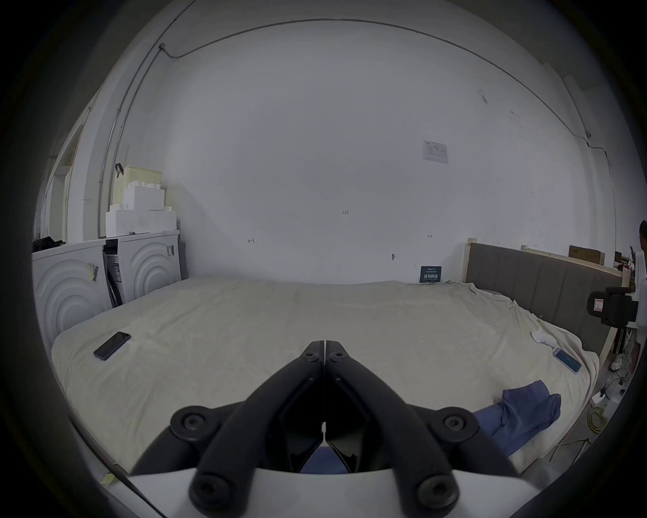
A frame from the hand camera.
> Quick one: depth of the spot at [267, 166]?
1.197 metres
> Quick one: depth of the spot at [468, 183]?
1.141 metres
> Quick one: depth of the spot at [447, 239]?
1.223 metres
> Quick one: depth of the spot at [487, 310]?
0.668 metres
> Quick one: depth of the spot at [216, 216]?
1.268 metres
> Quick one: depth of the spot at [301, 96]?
1.088 metres
